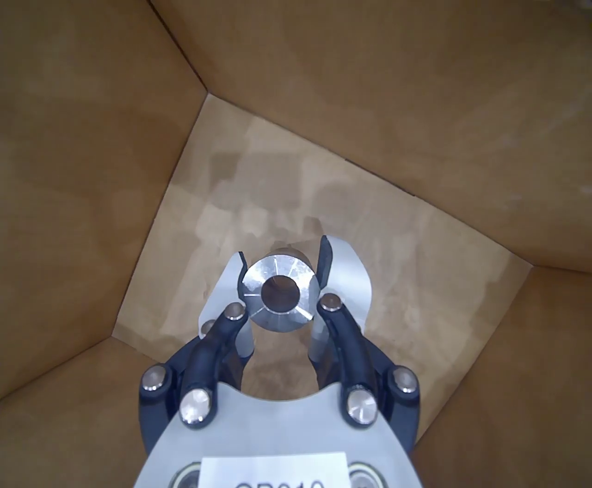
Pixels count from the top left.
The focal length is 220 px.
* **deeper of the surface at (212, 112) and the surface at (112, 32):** The surface at (212, 112).
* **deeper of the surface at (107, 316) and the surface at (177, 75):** The surface at (107, 316).
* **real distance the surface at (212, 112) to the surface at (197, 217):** 8.8 cm.
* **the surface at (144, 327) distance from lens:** 19.8 cm.
